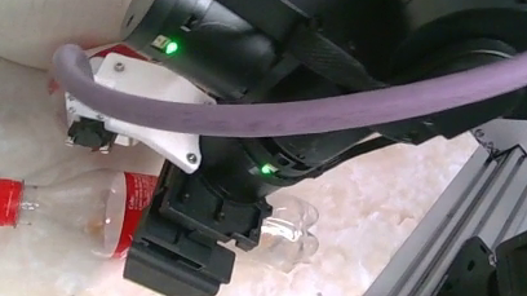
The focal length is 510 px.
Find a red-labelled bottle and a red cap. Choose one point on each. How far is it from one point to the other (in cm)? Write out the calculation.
Red-labelled bottle: pixel (101, 202), depth ≈ 36.2 cm
Red cap: pixel (7, 191), depth ≈ 33.7 cm
Offset in the image plane ≈ 5.6 cm
Depth offset = 36.2 − 33.7 = 2.5 cm
Distance = √(offset in the image plane² + depth offset²) = √(5.6² + 2.5²) = 6.1 cm
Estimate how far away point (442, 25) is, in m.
0.165
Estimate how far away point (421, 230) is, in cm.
56.0
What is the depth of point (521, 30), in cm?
16.4
